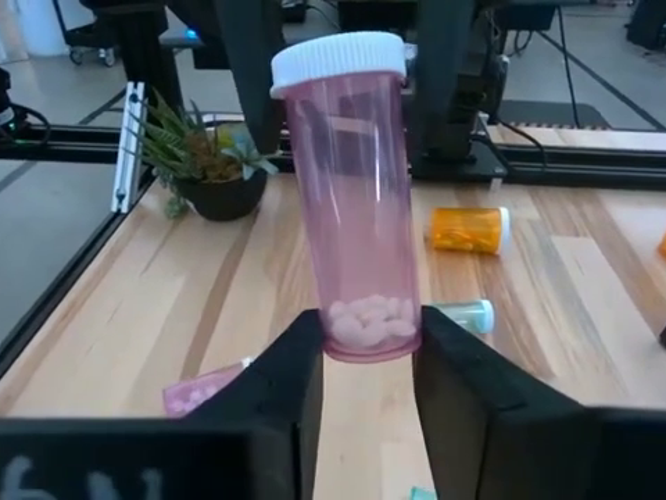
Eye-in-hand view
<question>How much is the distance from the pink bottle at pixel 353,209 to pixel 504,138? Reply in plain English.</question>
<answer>approx 60.4 cm</answer>
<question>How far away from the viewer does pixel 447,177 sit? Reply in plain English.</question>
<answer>Close to 53.8 cm.</answer>
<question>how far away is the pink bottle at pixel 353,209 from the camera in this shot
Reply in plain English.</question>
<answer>Around 9.2 cm.</answer>
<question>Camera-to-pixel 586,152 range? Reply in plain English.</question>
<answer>It's roughly 58.3 cm from the lens.</answer>
